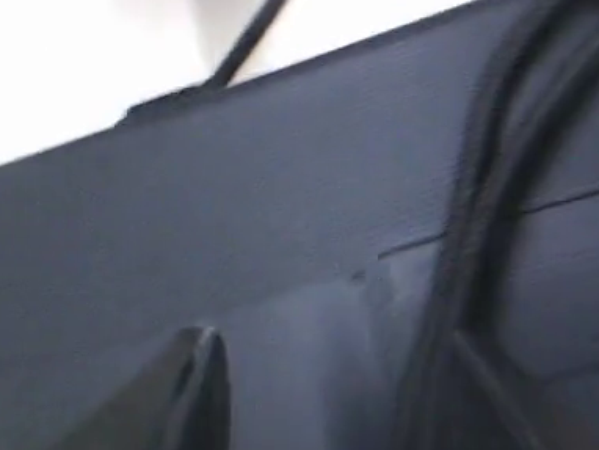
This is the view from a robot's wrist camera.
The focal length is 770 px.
* **foreground pick, the black case near column 152, row 220 vs the point at column 464, row 289:** The point at column 464, row 289
* **depth order the point at column 353, row 242 vs the point at column 83, row 43 - farther:** The point at column 83, row 43
* **depth reading for the point at column 110, row 193:** 22 centimetres
* **the point at column 283, row 156 camera distance:** 21 centimetres
* **the point at column 350, row 276 z-depth:** 19 centimetres
* **distance from camera to the point at column 294, row 322:** 19 centimetres
* **true distance the black case near column 152, row 220 to the point at column 464, row 289:** 9 centimetres
